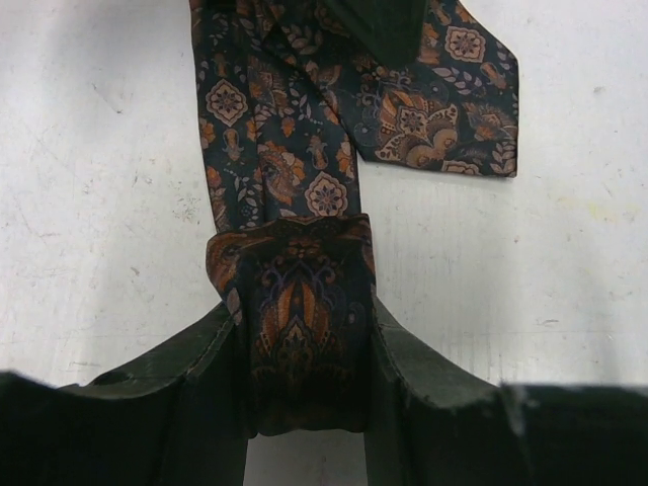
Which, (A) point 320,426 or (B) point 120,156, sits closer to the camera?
(A) point 320,426

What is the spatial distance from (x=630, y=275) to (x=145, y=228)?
175 millimetres

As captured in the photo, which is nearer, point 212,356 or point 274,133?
point 212,356

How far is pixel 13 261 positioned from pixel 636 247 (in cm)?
22.8

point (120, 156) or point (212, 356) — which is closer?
point (212, 356)

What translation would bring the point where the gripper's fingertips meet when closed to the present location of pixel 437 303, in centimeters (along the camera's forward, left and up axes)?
(0.2, -4.4, -0.2)

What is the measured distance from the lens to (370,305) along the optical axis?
109 millimetres

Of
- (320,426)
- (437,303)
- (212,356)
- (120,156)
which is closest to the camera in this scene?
(212,356)

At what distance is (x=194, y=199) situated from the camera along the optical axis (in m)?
0.168

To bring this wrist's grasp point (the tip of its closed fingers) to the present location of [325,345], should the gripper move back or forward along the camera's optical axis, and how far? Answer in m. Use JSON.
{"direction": "back", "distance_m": 0.046}

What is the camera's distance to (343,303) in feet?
0.346

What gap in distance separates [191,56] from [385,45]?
97 mm

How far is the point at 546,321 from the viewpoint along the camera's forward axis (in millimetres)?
147

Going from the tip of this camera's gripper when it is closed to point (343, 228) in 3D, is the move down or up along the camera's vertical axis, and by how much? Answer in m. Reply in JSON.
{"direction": "up", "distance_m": 0.023}

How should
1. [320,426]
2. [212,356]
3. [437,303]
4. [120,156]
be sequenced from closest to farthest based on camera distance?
[212,356], [320,426], [437,303], [120,156]

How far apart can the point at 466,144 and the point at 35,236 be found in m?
0.168

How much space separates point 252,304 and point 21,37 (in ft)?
0.608

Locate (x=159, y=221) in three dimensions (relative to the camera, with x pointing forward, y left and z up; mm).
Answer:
(166, 62, 8)

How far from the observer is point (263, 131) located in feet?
0.546

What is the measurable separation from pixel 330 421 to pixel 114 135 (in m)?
0.143

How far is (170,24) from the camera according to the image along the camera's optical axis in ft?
0.639

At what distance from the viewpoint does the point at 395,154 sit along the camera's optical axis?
0.541 ft

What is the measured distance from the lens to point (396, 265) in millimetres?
156

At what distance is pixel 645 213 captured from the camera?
157 millimetres

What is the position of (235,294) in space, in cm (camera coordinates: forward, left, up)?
(10.8, 2.2, -1.3)

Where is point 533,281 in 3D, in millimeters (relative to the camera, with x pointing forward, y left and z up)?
(151, -73, -14)

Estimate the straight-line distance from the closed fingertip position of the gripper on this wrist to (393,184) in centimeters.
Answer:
5.4
